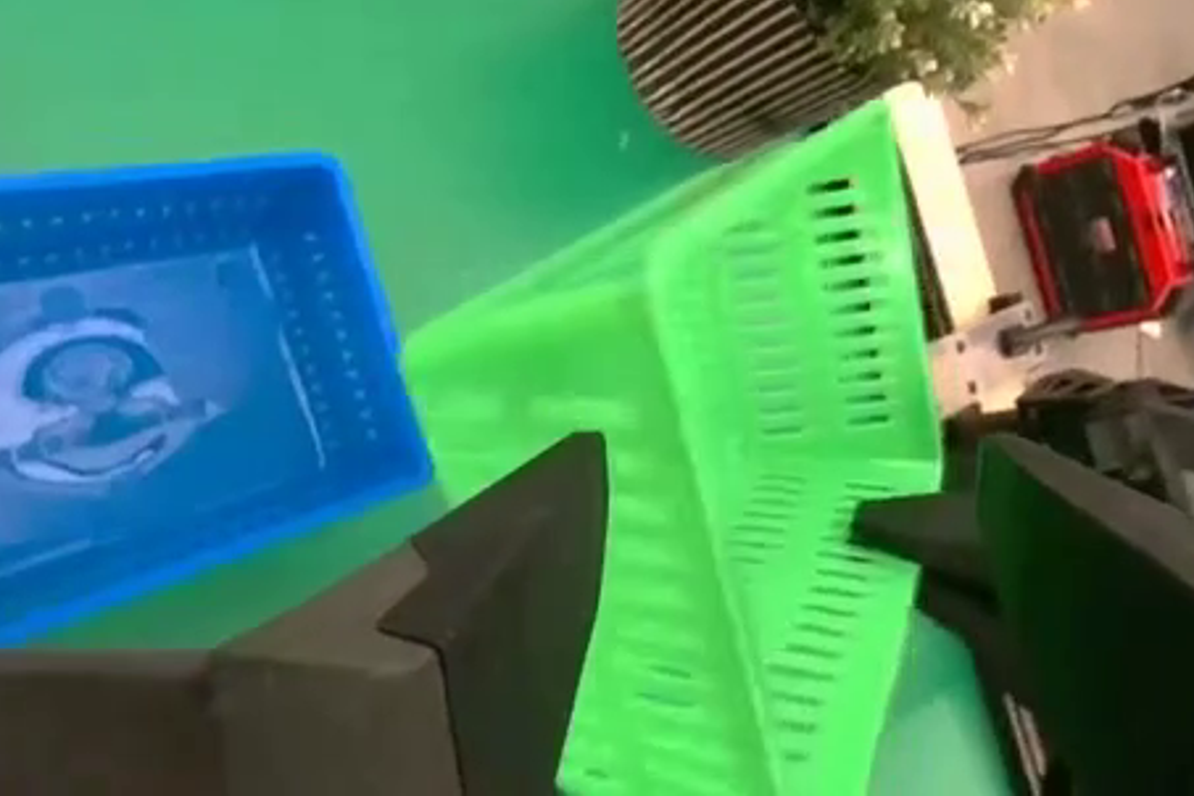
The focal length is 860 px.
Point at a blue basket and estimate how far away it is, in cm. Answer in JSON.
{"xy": [135, 409], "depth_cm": 27.2}
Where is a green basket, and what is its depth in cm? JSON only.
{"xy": [739, 386], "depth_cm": 29.9}
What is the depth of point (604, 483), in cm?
10.6
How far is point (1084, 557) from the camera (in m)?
0.08
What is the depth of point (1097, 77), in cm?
261.4
